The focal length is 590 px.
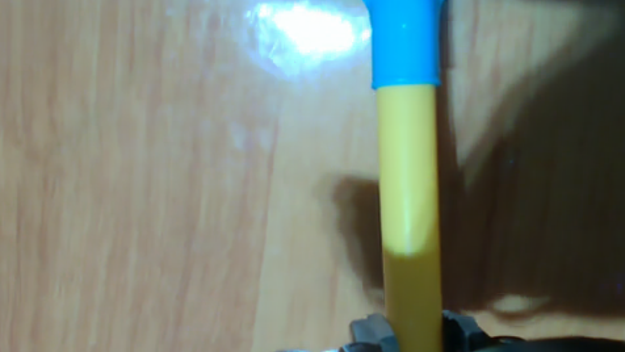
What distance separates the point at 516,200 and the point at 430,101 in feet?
0.270

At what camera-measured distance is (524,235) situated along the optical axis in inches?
9.66

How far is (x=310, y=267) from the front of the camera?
0.264 m

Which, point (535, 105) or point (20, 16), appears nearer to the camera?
point (535, 105)

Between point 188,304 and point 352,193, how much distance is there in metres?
0.096

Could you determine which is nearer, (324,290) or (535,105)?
(535,105)

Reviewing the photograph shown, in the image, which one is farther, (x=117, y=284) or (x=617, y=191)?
(x=117, y=284)

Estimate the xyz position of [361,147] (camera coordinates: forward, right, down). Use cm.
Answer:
(24.6, 2.0, -1.2)

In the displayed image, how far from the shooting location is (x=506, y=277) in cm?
25.1

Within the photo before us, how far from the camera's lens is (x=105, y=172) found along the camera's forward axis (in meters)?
0.266

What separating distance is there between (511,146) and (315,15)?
9.3cm

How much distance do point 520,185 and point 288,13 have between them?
115mm

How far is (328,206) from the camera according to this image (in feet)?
0.836

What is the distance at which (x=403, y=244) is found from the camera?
17.9 centimetres

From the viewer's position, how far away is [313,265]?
10.37 inches

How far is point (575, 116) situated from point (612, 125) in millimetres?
14

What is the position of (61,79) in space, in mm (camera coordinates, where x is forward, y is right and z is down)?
(258, -108, -41)

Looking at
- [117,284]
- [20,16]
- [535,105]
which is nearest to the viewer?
[535,105]

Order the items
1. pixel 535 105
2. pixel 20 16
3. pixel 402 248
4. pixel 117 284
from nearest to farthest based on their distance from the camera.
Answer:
pixel 402 248 < pixel 535 105 < pixel 20 16 < pixel 117 284

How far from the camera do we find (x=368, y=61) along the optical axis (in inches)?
9.33

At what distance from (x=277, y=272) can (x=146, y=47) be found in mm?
112

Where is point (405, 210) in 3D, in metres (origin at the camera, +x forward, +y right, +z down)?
(0.179, 0.028, 0.011)

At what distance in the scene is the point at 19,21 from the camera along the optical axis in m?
0.254
